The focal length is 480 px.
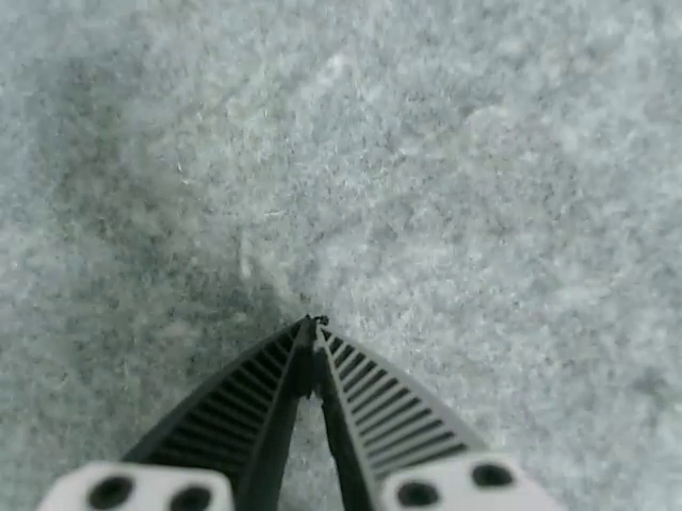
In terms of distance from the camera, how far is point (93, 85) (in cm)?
15.7

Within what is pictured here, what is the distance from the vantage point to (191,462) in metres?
0.082

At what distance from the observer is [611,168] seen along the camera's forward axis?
5.23 inches

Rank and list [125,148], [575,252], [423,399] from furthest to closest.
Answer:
[125,148]
[575,252]
[423,399]

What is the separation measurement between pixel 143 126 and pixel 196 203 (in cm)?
3.2

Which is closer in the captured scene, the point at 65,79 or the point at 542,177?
the point at 542,177

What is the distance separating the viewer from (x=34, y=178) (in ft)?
0.514

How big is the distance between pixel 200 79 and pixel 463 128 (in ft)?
0.270

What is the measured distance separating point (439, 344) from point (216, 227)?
0.243 ft

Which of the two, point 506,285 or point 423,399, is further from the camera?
point 506,285

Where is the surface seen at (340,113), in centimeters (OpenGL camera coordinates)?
(0.0, 4.2, -14.4)

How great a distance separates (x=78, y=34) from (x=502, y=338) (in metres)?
0.165

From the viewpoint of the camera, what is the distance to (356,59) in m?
0.145

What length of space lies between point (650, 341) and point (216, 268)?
12.2cm

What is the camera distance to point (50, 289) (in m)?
0.151

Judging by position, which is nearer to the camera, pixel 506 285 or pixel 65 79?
pixel 506 285

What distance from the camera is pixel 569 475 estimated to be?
128mm

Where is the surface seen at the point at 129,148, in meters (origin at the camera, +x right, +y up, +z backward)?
(-0.067, 0.034, -0.153)

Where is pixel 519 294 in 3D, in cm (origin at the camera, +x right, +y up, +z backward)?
(4.9, -1.1, -13.3)

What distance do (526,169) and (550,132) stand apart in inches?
0.49

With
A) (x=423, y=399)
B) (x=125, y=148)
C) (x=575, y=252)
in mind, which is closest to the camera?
(x=423, y=399)

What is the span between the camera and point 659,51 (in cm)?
13.4

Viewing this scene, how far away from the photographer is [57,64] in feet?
0.523
